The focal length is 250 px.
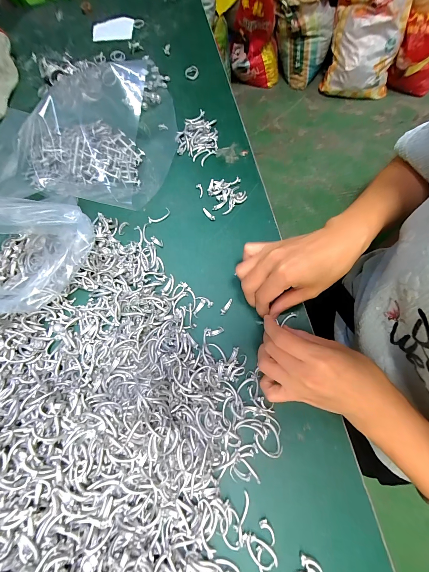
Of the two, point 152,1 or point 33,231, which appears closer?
point 33,231

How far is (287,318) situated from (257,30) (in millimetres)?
1620

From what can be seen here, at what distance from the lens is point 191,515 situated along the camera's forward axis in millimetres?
229

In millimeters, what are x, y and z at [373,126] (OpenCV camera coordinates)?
(885, -885, 1390)

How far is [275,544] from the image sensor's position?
0.225 meters

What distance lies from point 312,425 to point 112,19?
0.721m

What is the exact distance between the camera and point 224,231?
0.332 meters

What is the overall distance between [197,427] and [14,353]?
219 mm

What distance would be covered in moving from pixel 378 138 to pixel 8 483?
6.168 ft

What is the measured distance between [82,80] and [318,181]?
116.9 centimetres

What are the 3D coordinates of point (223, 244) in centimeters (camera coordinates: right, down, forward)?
(1.2, -5.4, 32.6)

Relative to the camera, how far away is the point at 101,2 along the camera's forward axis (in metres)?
0.473

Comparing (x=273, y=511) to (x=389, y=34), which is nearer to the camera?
(x=273, y=511)

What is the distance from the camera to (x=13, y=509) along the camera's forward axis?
0.676ft

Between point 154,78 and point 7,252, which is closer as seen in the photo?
point 7,252

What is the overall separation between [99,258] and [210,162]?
8.09 inches

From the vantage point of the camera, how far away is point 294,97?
4.811ft

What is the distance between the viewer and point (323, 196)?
4.118ft

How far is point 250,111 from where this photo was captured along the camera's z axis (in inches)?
55.03

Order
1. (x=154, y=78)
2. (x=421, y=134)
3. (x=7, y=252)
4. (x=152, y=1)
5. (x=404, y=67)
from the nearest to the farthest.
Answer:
(x=421, y=134) → (x=7, y=252) → (x=154, y=78) → (x=152, y=1) → (x=404, y=67)

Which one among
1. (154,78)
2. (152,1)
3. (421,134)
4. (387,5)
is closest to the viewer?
(421,134)

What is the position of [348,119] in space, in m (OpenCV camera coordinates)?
(0.748, -0.925, 1.394)

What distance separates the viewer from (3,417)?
0.812ft
